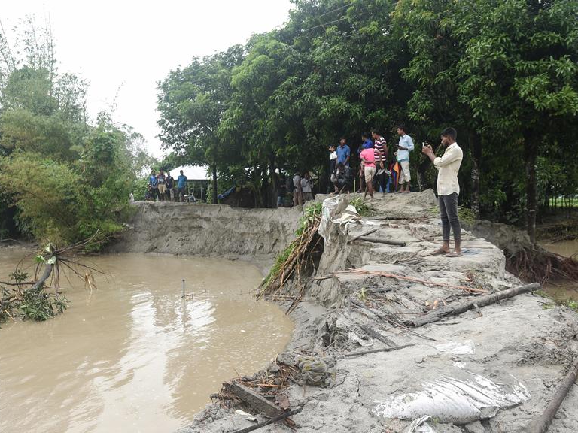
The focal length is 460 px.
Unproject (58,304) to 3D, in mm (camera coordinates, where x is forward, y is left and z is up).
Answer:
(8936, 4453, -1709)

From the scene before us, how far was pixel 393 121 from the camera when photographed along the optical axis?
12.5 m

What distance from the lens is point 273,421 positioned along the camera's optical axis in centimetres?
268

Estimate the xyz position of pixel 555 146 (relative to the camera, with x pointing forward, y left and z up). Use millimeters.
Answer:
(11811, -7039, 1856)

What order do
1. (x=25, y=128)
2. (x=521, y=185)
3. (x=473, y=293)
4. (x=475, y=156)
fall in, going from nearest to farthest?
(x=473, y=293) < (x=475, y=156) < (x=521, y=185) < (x=25, y=128)

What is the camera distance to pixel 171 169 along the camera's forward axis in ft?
75.4

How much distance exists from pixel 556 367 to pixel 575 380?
219 millimetres

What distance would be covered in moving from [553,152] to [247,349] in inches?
389

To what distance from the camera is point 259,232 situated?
647 inches

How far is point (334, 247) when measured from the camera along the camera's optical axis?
27.5ft

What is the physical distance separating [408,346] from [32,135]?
1992 centimetres

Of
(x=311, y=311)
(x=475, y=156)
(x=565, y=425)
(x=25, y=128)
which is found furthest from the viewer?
(x=25, y=128)

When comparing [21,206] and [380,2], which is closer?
[380,2]

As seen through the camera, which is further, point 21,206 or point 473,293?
point 21,206

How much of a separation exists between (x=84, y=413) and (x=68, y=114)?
753 inches

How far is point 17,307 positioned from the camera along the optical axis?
8513 millimetres

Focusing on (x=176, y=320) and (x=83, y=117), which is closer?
(x=176, y=320)

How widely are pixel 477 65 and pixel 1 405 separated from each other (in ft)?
31.4

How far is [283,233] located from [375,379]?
38.7 ft

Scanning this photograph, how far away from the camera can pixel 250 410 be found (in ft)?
9.32

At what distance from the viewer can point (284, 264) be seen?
9.47 metres

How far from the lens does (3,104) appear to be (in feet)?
69.4

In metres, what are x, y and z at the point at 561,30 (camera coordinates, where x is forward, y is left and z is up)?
(9.20, -5.59, 3.83)
